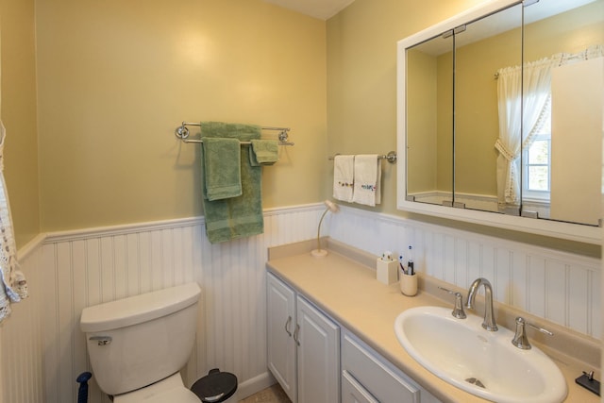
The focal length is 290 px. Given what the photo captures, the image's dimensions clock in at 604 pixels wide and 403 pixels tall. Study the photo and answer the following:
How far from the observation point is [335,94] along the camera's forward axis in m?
2.00

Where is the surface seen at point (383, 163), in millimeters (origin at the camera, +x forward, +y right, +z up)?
(1659, 467, 216)

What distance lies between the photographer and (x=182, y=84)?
1564 millimetres

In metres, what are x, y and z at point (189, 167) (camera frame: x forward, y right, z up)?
(1.61, -0.63, 0.19)

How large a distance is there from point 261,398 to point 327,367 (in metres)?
0.82

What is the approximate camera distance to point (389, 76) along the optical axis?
5.20 feet

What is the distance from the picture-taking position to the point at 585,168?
0.89 metres

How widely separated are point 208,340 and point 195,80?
1496 millimetres

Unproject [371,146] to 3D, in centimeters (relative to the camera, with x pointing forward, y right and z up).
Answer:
(174, 42, 33)

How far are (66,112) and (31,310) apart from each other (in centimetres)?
85

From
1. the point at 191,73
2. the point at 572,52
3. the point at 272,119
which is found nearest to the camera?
the point at 572,52

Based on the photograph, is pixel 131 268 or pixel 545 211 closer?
pixel 545 211

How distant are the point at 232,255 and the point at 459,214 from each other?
4.10ft

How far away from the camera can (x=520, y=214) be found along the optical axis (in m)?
1.03

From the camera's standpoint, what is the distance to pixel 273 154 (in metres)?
1.70

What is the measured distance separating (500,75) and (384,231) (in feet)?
3.02

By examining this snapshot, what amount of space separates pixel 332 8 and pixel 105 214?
5.99ft

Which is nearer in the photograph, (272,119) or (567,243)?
(567,243)

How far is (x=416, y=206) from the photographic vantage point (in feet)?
4.60

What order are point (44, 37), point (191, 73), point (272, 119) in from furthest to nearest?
point (272, 119)
point (191, 73)
point (44, 37)

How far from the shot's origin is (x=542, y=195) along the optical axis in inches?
38.9

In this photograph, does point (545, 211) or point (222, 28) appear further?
point (222, 28)

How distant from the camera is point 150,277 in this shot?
1537 mm
